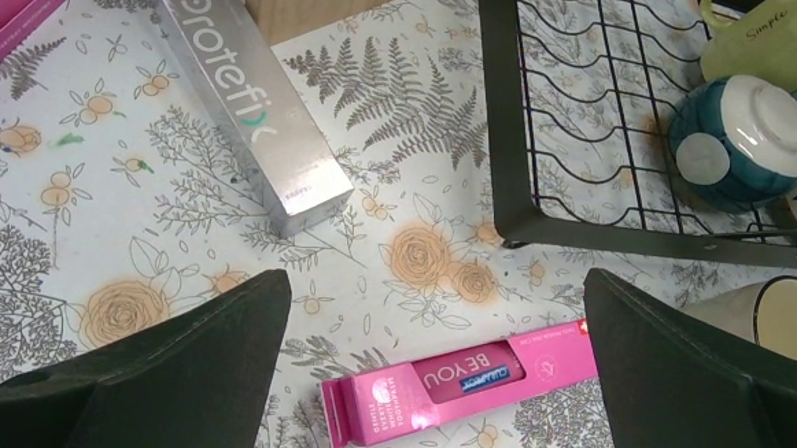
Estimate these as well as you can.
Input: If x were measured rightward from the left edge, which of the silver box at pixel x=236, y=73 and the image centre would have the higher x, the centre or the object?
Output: the centre
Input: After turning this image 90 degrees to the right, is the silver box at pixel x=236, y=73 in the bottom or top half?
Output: top
